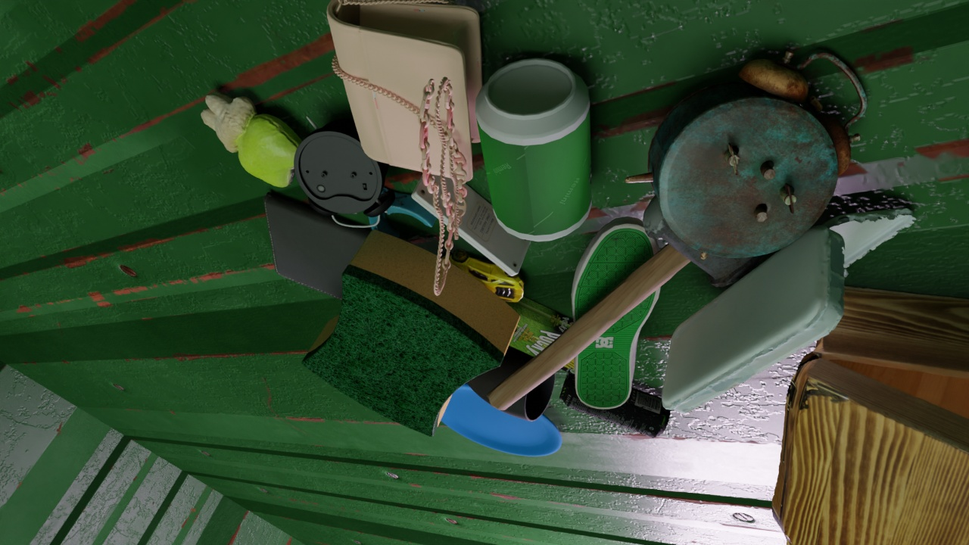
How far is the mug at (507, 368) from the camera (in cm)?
93.7
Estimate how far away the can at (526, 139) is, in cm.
57.2
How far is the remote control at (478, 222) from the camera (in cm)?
69.8
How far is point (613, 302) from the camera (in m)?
0.635
